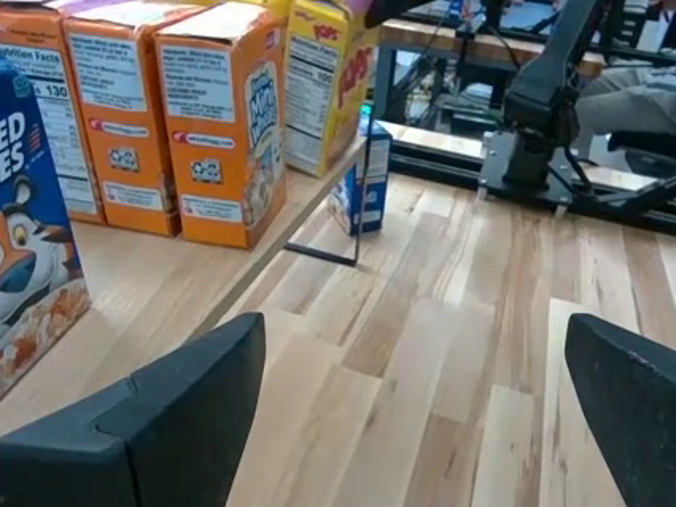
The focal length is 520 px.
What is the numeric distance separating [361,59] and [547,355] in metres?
0.31

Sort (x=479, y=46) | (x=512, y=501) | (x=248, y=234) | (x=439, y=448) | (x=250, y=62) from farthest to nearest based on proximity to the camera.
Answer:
(x=479, y=46), (x=439, y=448), (x=512, y=501), (x=248, y=234), (x=250, y=62)

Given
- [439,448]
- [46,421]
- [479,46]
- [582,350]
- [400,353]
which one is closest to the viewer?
[46,421]

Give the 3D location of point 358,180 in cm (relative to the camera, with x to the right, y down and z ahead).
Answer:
(2.4, -8.0, 56.4)

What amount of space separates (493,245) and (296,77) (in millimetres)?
354

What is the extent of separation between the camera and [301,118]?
1.202 ft

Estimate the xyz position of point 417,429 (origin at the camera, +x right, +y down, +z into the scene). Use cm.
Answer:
(6.1, 13.5, 39.1)

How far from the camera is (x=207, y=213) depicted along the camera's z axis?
302 mm

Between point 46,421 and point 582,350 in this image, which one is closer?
point 46,421

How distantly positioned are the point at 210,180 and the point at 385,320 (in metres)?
0.26

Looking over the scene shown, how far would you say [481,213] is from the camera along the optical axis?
2.206ft

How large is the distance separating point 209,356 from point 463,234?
1.868 ft

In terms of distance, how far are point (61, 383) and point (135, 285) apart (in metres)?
0.07

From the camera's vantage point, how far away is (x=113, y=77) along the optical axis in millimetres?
265

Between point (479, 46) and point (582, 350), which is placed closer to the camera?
point (582, 350)

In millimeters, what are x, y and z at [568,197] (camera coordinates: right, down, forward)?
(312, -75, 673)

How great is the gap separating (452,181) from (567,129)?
16.9 centimetres

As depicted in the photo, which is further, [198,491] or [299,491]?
[299,491]

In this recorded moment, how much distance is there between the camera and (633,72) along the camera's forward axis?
5.179 ft

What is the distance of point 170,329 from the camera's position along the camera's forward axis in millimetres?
258

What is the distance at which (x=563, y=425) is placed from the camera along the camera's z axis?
399 millimetres

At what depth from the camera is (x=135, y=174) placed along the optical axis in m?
0.30

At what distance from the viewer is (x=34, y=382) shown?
22.7 cm
